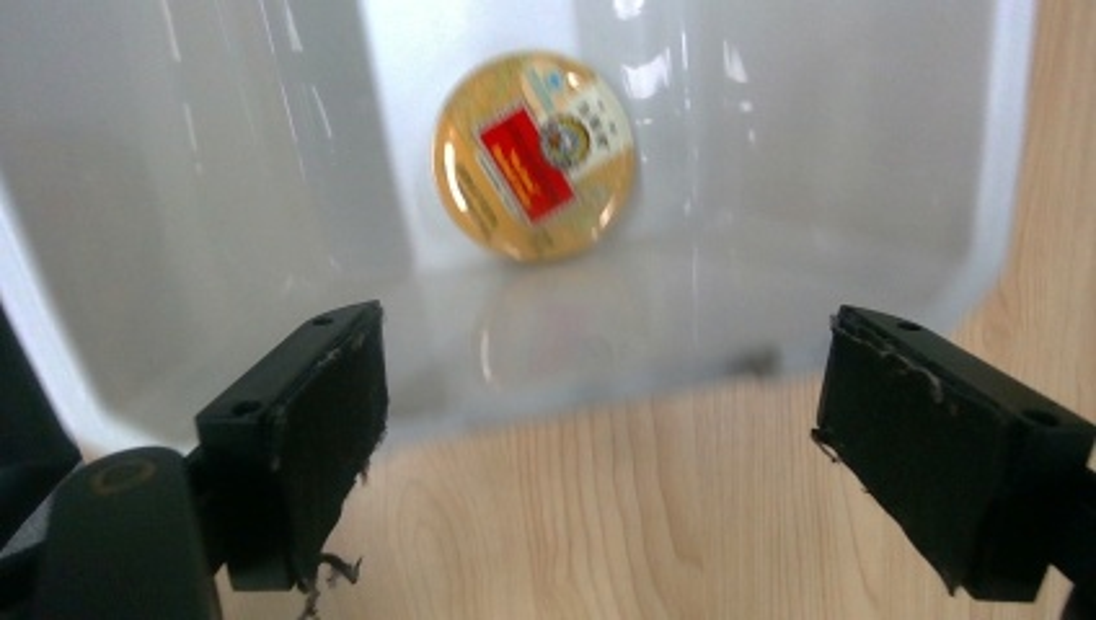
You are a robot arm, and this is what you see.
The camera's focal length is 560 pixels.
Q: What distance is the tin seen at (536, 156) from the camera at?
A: Estimated at 18.7 centimetres.
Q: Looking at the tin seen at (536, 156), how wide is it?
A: 6.6 centimetres, roughly.
